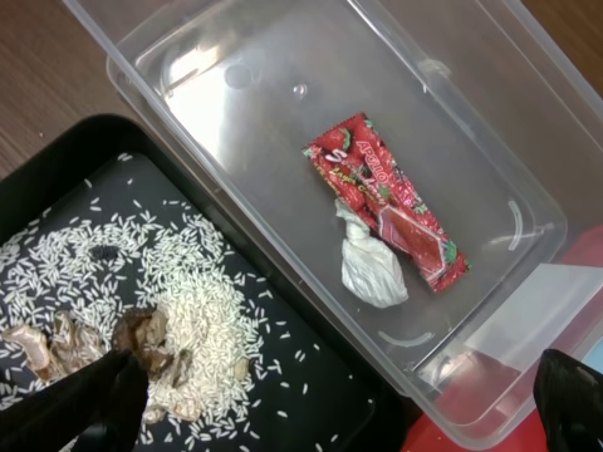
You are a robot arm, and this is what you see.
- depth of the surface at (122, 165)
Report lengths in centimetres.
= 28.4
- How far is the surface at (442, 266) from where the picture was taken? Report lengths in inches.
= 10.7
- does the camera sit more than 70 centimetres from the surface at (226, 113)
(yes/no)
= No.
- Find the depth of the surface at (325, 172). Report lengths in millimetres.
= 273
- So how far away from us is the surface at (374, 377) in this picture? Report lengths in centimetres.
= 27.3
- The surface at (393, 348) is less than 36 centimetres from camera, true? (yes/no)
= Yes.
